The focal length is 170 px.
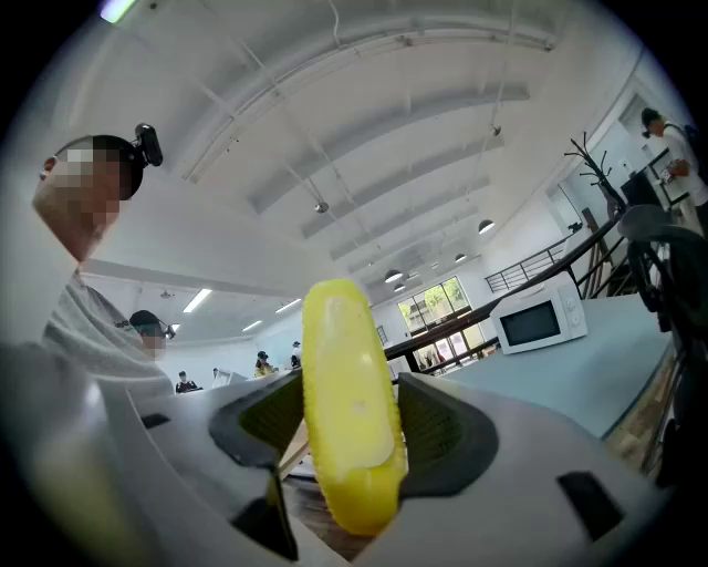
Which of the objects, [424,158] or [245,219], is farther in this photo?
[424,158]

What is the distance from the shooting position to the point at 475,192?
4107mm

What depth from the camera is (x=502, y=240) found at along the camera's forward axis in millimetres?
4764

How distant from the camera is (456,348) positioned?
700.5 centimetres

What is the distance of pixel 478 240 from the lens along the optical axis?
246.35 inches

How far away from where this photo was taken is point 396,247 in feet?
19.018

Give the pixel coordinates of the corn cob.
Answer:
(349, 411)

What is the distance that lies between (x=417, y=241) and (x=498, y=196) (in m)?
3.124

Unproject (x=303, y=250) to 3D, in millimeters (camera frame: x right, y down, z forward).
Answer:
(-1206, -925, 3883)

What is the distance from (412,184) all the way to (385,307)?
218.67 inches

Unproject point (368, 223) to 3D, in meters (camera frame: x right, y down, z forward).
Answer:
(0.412, -1.800, 4.366)

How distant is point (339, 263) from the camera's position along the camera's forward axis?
543.6 centimetres

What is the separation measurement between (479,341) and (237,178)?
9670 millimetres

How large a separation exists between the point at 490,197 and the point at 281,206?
6.252 meters

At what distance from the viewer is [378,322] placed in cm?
785.9

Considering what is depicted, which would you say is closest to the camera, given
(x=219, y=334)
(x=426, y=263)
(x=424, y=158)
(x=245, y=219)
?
(x=245, y=219)

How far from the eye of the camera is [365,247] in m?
5.177
